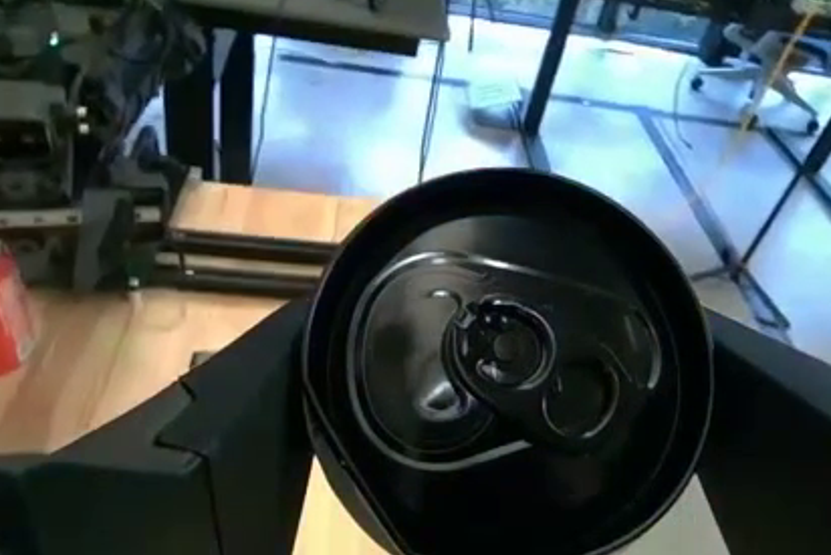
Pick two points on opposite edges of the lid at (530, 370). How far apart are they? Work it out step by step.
Physical size ≈ 5.4 cm
Opposite edges: (303, 370), (708, 370)
Size in pixels = 708 − 303 = 405 px
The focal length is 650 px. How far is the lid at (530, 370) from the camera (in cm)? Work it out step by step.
Depth = focal length × physical size ÷ size in pixels = 650 × 5.4 ÷ 405 = 8.7 cm
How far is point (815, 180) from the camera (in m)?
3.038
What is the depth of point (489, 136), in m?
2.780
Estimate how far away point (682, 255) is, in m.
2.388
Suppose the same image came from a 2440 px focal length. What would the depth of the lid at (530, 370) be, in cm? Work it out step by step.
Depth = focal length × physical size ÷ size in pixels = 2440 × 5.4 ÷ 405 = 32.5 cm
